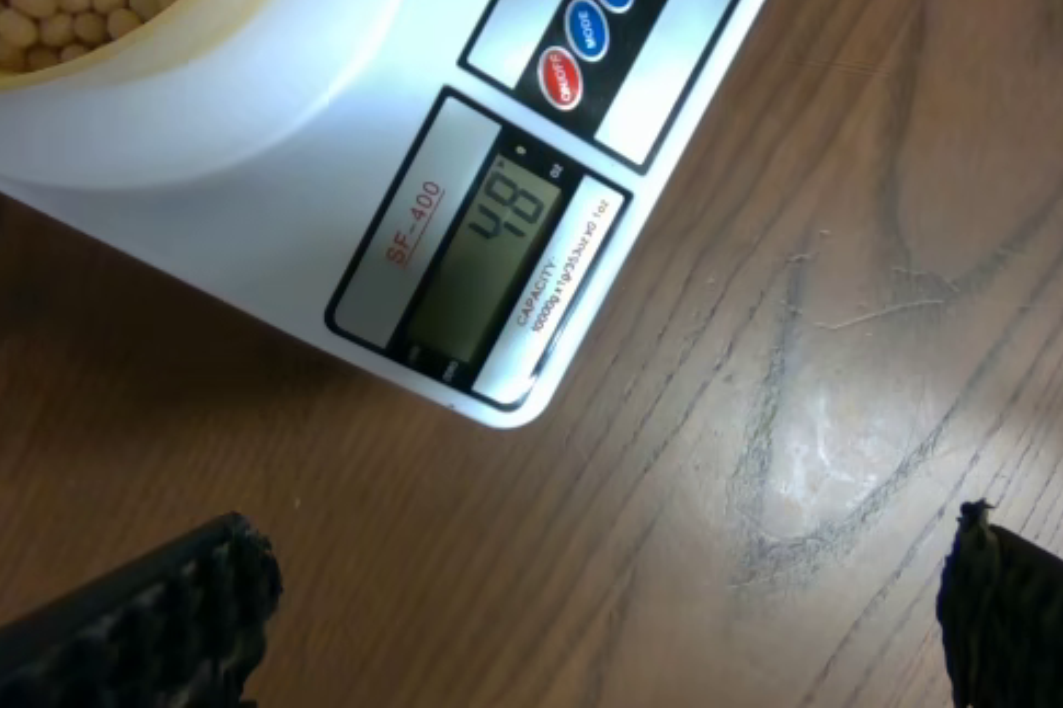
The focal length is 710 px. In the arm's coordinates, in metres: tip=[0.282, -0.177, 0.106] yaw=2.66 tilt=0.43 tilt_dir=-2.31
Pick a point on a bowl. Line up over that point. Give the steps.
Bowl: pixel (152, 82)
Going straight down, the gripper lands at: (565, 410)
Error right in the image: about -0.079 m
Error up in the image: about 0.073 m
Image right, in the arm's axes = (cos(yaw), sin(yaw)) = (cos(2.66), sin(2.66)) = (-0.886, 0.463)
Image up, in the arm's axes = (-sin(yaw), cos(yaw)) = (-0.463, -0.886)
Move = error right * image right + error up * image up = -0.079 * (-0.886, 0.463) + 0.073 * (-0.463, -0.886) = (0.036, -0.101) m
Goal = tip + move = (0.282, -0.177) + (0.036, -0.101) = (0.318, -0.278) m
Distance to move = sqrt(0.036^2 + (-0.101)^2) = 0.107 m
Lined up to begin with (within 0.02 m)? 0.107 >= 0.02, so no
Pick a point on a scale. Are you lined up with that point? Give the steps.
Scale: pixel (568, 128)
Going straight down, the gripper lands at: (565, 410)
Error right in the image: about 0.000 m
Error up in the image: about 0.078 m
Image right, in the arm's axes = (cos(yaw), sin(yaw)) = (cos(2.66), sin(2.66)) = (-0.886, 0.463)
Image up, in the arm's axes = (-sin(yaw), cos(yaw)) = (-0.463, -0.886)
Move = error right * image right + error up * image up = 0.000 * (-0.886, 0.463) + 0.078 * (-0.463, -0.886) = (-0.036, -0.069) m
Goal = tip + move = (0.282, -0.177) + (-0.036, -0.069) = (0.246, -0.246) m
Distance to move = sqrt((-0.036)^2 + (-0.069)^2) = 0.078 m
Lined up (within 0.02 m)? 0.078 >= 0.02, so no
